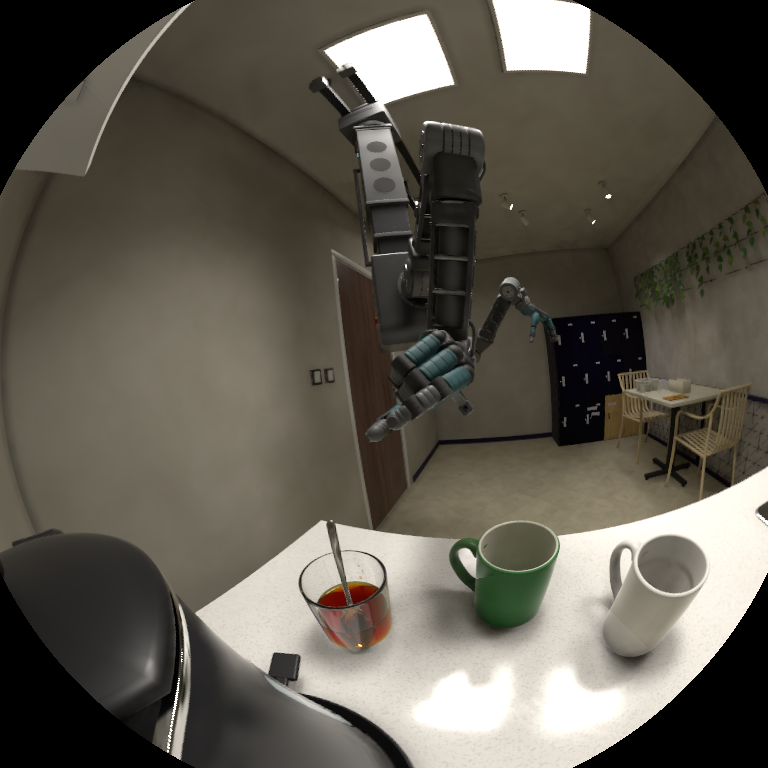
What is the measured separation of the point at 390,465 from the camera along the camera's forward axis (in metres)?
2.106

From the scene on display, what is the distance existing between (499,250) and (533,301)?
82.5 cm

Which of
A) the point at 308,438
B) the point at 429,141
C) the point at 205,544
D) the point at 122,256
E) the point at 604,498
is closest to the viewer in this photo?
the point at 429,141

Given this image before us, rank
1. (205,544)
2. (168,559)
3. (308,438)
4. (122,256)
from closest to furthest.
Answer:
(122,256) → (168,559) → (205,544) → (308,438)

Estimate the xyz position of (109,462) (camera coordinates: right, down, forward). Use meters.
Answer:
(-0.752, 0.215, 0.392)

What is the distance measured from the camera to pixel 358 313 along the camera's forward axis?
1858 mm

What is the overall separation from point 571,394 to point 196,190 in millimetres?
3647

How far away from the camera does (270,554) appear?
860 millimetres

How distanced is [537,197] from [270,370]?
2.568 m

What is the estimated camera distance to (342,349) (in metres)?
1.589

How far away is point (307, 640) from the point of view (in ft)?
0.543

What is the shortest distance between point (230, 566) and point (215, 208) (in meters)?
1.420

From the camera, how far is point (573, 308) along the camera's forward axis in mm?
2739

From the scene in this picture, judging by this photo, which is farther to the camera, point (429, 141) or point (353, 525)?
point (353, 525)

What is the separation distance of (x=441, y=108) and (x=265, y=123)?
96.1 cm

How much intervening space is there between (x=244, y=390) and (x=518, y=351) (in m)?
3.277

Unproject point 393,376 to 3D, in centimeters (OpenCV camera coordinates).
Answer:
(0.8, -0.7, 22.3)

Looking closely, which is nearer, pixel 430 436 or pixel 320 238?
pixel 320 238

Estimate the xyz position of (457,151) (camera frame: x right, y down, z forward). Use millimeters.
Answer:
(107, -338, 256)

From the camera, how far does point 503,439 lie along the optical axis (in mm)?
3307

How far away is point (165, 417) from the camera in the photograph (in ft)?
1.940

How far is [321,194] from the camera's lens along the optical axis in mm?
1452

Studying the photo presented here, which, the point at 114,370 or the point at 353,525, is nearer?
the point at 114,370
